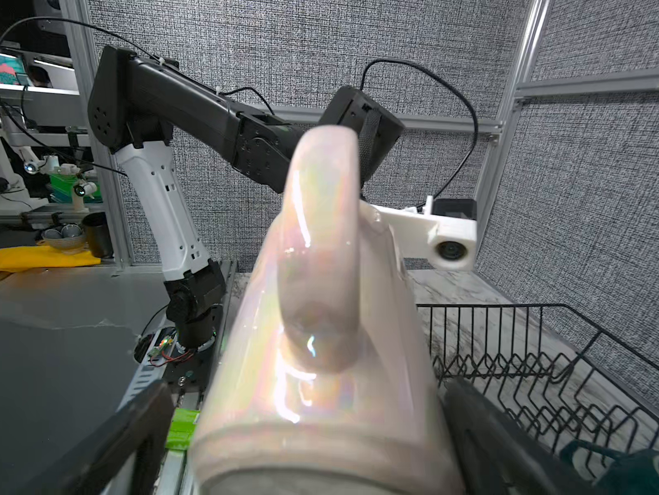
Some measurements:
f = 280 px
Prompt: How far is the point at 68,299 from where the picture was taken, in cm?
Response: 56.4 cm or so.

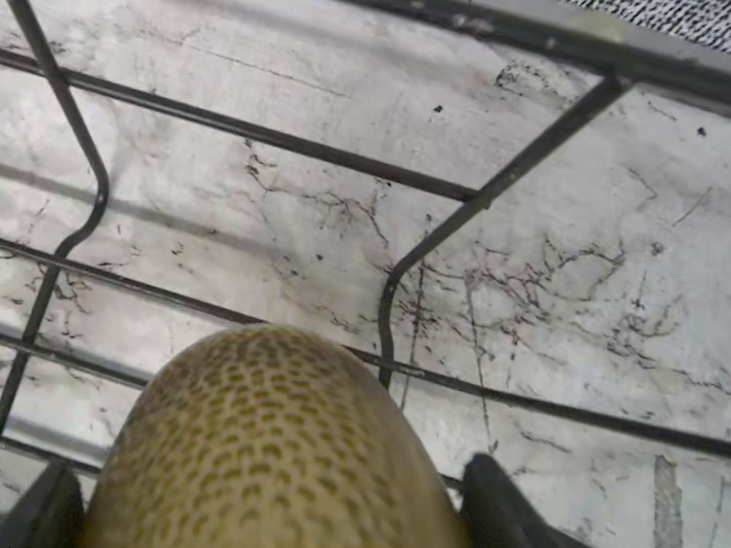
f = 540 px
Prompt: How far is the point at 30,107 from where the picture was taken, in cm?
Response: 18.0 cm or so.

